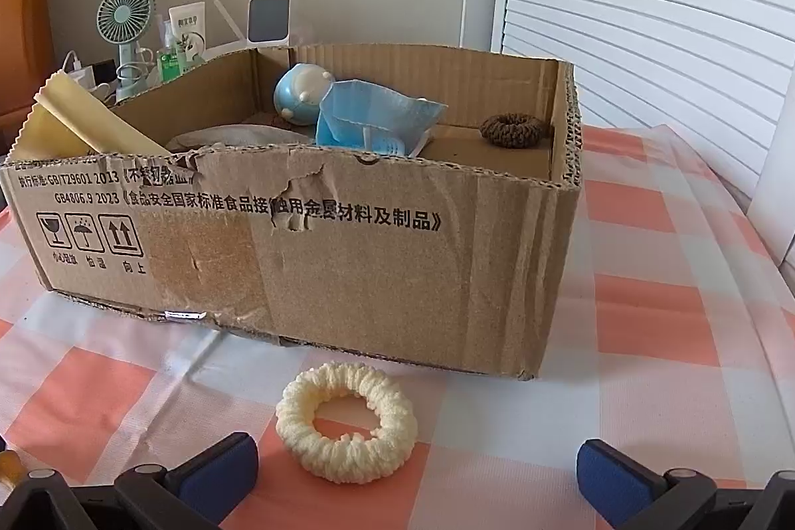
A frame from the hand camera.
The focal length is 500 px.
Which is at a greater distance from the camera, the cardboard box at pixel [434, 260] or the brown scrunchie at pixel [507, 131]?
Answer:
The brown scrunchie is more distant.
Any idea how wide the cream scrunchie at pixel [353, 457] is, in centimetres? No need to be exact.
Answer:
My estimate is 4 cm.
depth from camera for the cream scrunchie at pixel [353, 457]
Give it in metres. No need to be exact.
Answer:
The depth is 0.14 m.
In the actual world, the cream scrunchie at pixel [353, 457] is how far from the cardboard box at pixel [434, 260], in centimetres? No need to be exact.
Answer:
Roughly 6 cm.
